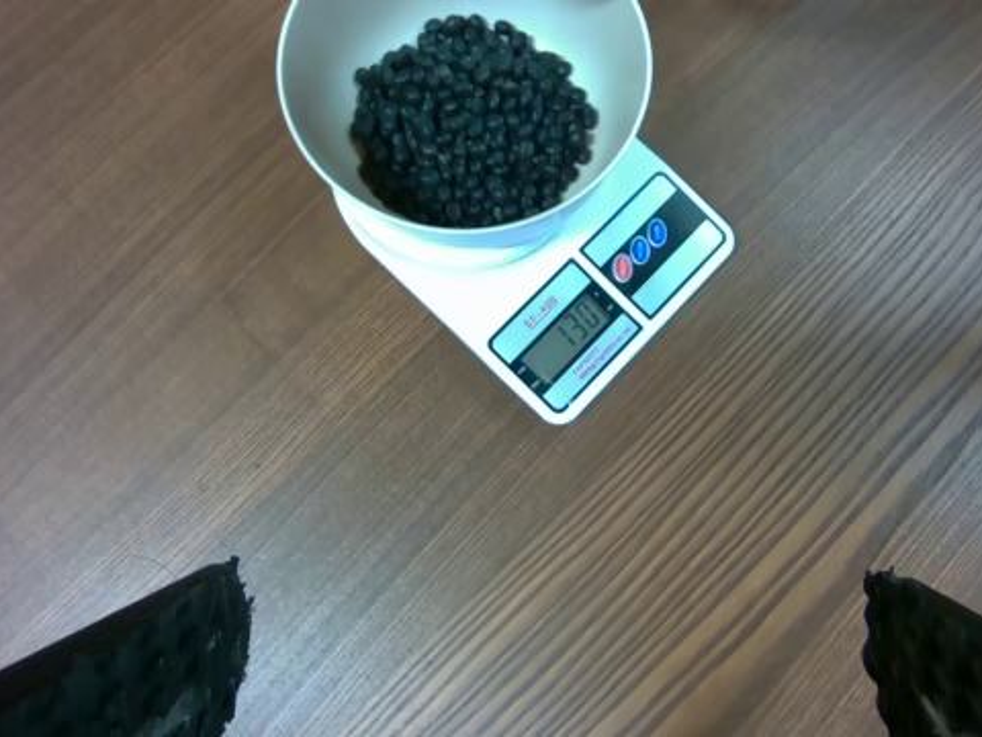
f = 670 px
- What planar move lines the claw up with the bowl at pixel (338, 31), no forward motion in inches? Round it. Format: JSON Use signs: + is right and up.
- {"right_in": -4, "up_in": 3}
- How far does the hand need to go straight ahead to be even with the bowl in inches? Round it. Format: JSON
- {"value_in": 11}
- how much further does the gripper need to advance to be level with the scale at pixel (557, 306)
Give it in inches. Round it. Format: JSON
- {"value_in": 11}
